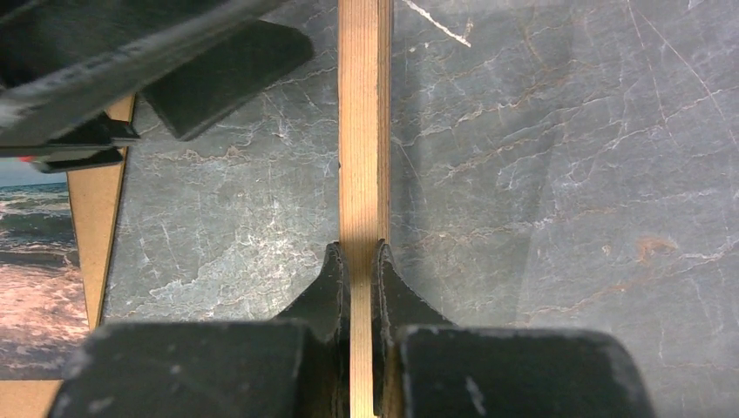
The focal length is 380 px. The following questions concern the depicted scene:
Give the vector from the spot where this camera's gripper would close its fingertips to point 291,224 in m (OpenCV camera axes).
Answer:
(-0.039, -0.009, 0.049)

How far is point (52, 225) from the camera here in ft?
0.670

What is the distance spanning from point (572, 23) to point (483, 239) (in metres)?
0.112

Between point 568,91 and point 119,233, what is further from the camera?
point 119,233

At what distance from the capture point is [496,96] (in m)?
0.184

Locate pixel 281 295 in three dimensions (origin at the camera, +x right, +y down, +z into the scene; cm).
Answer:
(-4.6, 4.6, 20.3)

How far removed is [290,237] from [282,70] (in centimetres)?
8.4

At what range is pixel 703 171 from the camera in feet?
0.592

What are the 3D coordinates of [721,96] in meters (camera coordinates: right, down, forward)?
(0.167, -0.054, 0.177)

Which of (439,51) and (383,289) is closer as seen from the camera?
(383,289)

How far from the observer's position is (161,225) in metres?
0.204

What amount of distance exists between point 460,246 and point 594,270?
0.068m

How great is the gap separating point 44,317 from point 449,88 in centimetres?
25.3

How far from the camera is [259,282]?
20.3 cm

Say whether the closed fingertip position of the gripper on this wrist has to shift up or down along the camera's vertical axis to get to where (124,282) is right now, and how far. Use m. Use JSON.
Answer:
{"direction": "down", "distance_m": 0.024}

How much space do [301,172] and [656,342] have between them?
20.2cm

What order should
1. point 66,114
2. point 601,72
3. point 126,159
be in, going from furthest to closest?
point 126,159 > point 601,72 > point 66,114

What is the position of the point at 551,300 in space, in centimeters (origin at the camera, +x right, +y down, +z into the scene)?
(9.4, 4.6, 19.2)

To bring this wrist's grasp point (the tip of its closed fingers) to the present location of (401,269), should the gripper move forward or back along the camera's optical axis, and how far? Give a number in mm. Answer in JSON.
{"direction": "forward", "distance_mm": 47}

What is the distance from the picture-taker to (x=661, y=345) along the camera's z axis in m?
0.190

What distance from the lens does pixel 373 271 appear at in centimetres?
11.1

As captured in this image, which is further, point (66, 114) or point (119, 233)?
point (119, 233)

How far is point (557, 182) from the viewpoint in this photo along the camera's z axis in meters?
0.186

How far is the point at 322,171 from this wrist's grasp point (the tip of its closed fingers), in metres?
0.062

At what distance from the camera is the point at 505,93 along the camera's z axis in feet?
0.603

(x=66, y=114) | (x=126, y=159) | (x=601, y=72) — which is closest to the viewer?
(x=66, y=114)
